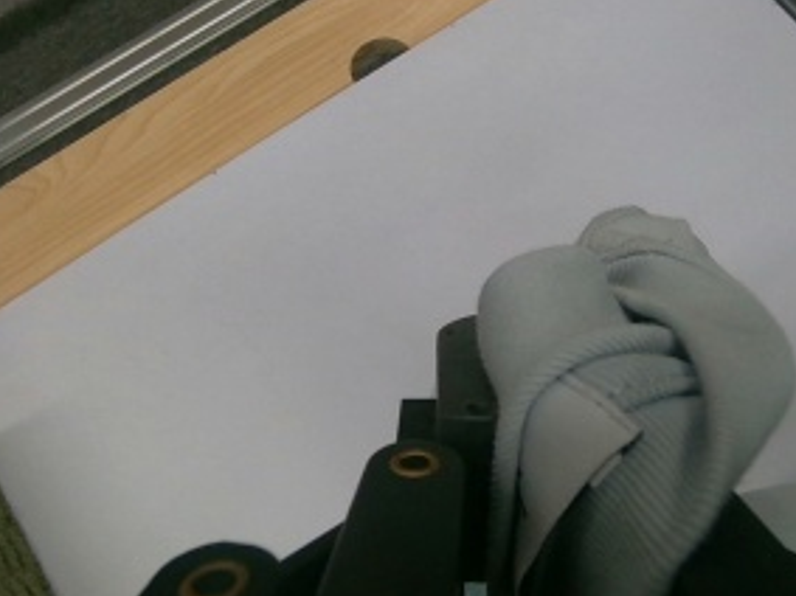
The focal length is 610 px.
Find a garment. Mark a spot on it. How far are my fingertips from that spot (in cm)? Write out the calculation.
Where the fingertips would meet: pixel (491, 367), depth ≈ 11.2 cm
Garment: pixel (637, 352), depth ≈ 7.6 cm
Forward = object depth − fingertip depth = 7.6 − 11.2 = -3.6 cm
Right of the fingertips ≈ 1.5 cm
Down from the fingertips ≈ -0.4 cm
Total distance = √(forward² + right² + down²) = √((-3.6)² + 1.5² + (-0.4)²) = 3.9 cm
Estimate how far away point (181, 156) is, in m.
0.435
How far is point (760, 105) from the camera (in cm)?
40.6
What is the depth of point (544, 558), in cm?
7.7
